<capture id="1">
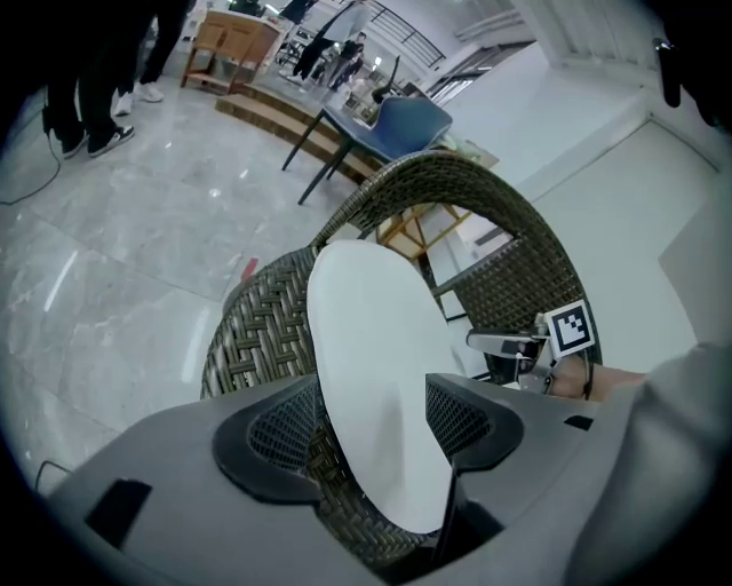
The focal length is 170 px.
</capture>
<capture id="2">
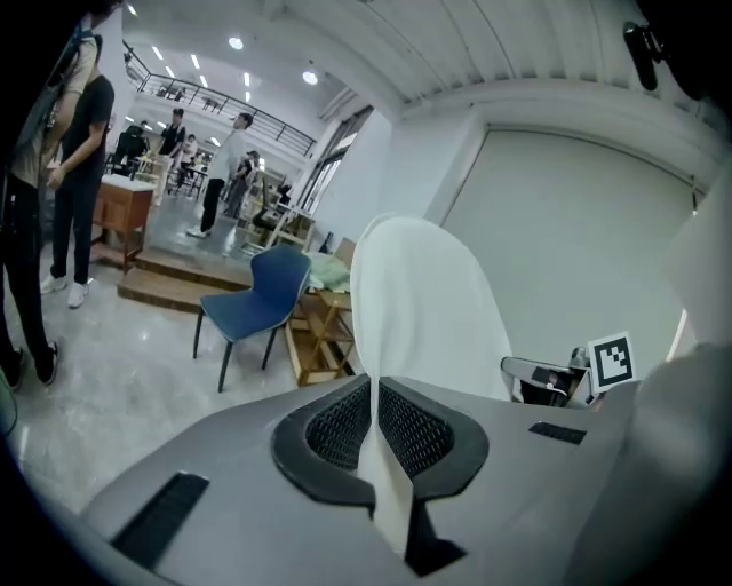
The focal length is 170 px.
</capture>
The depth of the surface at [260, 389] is 0.880m.
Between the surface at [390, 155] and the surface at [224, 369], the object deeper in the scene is the surface at [390, 155].
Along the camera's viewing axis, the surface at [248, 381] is 0.876m out.
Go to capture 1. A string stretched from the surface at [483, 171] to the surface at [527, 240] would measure 0.166m.
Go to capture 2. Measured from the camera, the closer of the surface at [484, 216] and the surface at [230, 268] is the surface at [484, 216].
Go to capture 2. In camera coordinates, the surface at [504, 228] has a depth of 0.918m.
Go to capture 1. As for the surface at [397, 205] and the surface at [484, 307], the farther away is the surface at [484, 307].
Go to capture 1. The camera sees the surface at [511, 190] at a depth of 0.234m.
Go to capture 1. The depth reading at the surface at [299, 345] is 0.126m.
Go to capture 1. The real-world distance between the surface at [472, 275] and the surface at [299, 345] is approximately 0.340m.
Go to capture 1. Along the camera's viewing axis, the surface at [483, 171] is 0.219m out.
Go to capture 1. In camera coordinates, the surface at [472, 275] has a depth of 0.326m.
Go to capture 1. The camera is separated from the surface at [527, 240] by 0.266m.
